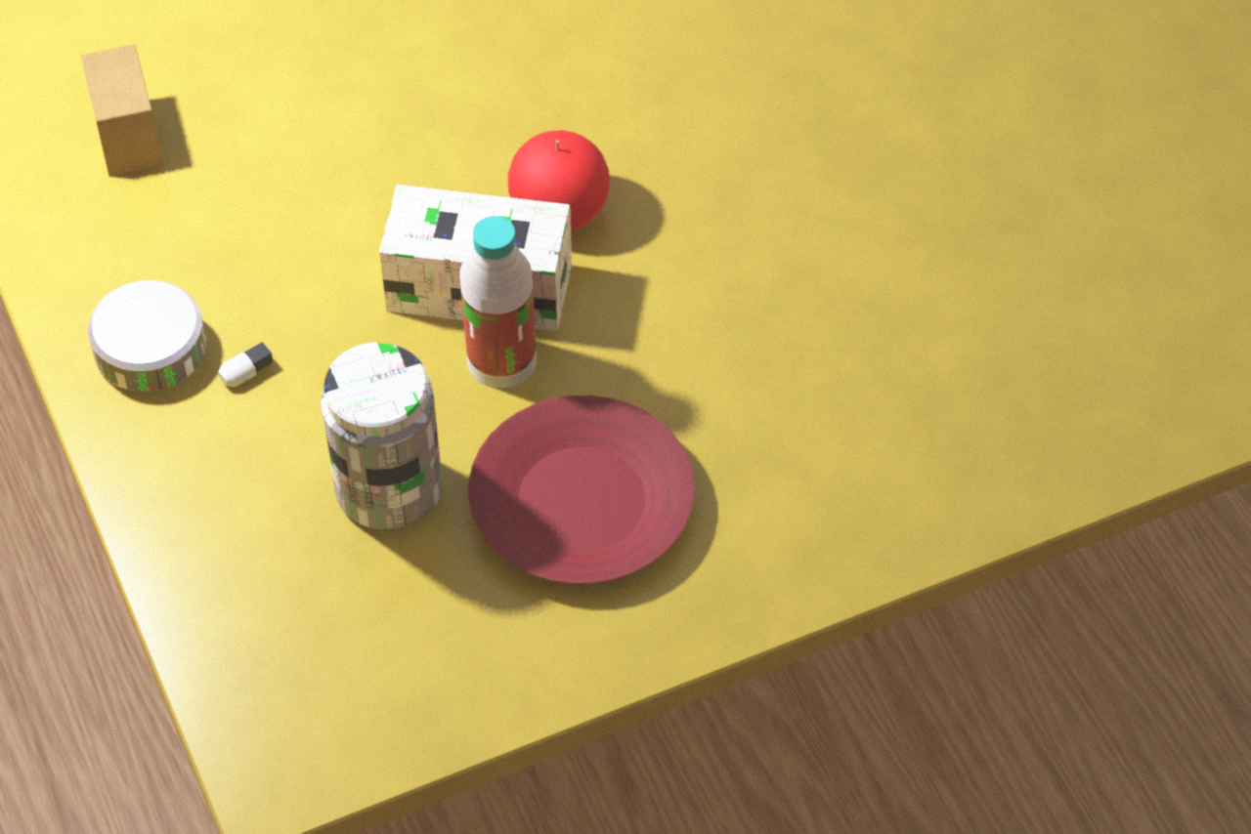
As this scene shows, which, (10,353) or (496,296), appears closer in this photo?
(496,296)

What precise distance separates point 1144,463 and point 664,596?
37.2cm

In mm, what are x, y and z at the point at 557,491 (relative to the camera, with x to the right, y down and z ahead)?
(-49, 54, 2090)

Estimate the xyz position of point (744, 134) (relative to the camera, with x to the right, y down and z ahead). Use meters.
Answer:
(0.095, -0.226, 2.294)

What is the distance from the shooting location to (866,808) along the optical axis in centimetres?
270.4

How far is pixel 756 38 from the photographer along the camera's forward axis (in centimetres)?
235.4

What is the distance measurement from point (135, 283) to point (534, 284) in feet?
0.994

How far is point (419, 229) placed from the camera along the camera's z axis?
2.144m

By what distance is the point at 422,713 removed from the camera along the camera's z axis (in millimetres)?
1988

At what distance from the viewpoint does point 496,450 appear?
2.097 metres

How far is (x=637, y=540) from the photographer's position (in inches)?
81.08

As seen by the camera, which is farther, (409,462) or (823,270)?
(823,270)

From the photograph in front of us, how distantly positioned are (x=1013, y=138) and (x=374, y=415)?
619 millimetres

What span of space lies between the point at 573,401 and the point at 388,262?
0.175 metres

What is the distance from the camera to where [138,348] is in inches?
83.80

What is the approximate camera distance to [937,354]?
7.108 ft

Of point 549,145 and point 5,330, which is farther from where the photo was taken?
point 5,330
